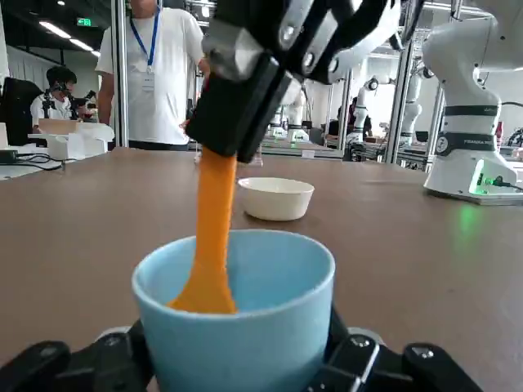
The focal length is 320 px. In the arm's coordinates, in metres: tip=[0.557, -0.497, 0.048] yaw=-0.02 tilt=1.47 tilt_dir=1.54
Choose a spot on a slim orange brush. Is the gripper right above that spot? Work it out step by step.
Slim orange brush: at (212, 237)
Going straight down, the gripper lands at: (246, 303)
Error right in the picture ≈ -0.011 m
Error up in the picture ≈ -0.033 m, after correcting for the viewing angle (in raw pixels, the point is above the landing spot)
Picture right, in the arm's axes = (cos(yaw), sin(yaw)) = (cos(-0.02), sin(-0.02)) = (1.000, -0.020)
Picture up, in the arm's axes = (-sin(yaw), cos(yaw)) = (0.020, 1.000)
Move = error right × picture right + error up × picture up = -0.011 × (1.000, -0.020) + (-0.033) × (0.020, 1.000) = (-0.012, -0.033) m
Goal = tip + move = (0.557, -0.497) + (-0.012, -0.033) = (0.545, -0.530) m
Distance to move = √((-0.012)² + (-0.033)²) = 0.035 m
Lined up (within 0.02 m)? 0.035 ≥ 0.02, so no
